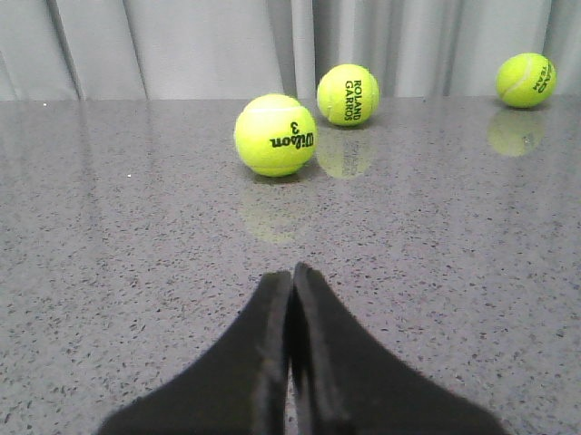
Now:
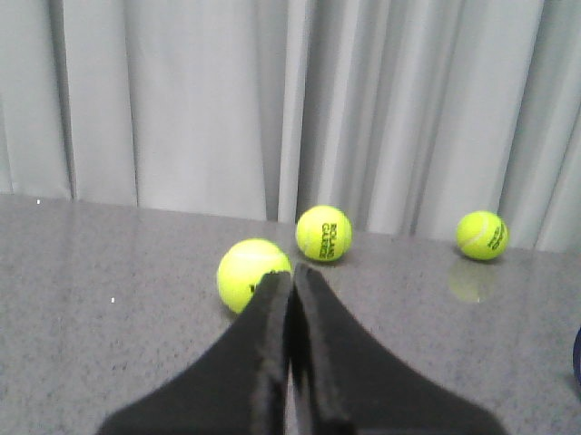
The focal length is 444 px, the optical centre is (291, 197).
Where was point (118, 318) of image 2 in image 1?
[137, 192]
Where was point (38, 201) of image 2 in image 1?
[45, 104]
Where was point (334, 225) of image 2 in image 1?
[358, 81]
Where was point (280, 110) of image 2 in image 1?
out of view
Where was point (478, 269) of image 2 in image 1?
[523, 116]
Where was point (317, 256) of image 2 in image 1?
[342, 119]
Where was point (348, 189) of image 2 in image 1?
[370, 53]
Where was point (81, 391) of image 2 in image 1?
[105, 253]
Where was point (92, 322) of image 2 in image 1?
[110, 197]
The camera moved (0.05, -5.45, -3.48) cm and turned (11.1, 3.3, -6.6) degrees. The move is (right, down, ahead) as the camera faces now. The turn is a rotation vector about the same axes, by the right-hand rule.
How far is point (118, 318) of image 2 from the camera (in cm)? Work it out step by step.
Same point in image 1: (137, 192)
Lens distortion: small
With the camera's turn undone = (137, 192) rotated by (-11.1, -3.3, 6.6) degrees = (102, 260)
Shift in y = 260 - 318 = -58 px
Pixels from centre = 260 - 197 = 63 px
Depth = (focal length · move down - pixels from centre · move ahead) / shift = (444 · (-5.45) - 63 · (-3.48)) / (-58) = (-2419.8 - (-219.24)) / (-58) = -2200.56 / (-58) = 37.9 cm
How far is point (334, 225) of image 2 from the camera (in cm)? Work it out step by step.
Same point in image 1: (358, 81)
Lens distortion: small
With the camera's turn undone = (358, 81) rotated by (-11.1, -3.3, 6.6) degrees = (338, 177)
Shift in y = 177 - 225 = -48 px
Pixels from centre = 177 - 197 = -20 px
Depth = (focal length · move down - pixels from centre · move ahead) / shift = (444 · (-5.45) - (-20) · (-3.48)) / (-48) = (-2419.8 - 69.6) / (-48) = -2489.4 / (-48) = 51.9 cm
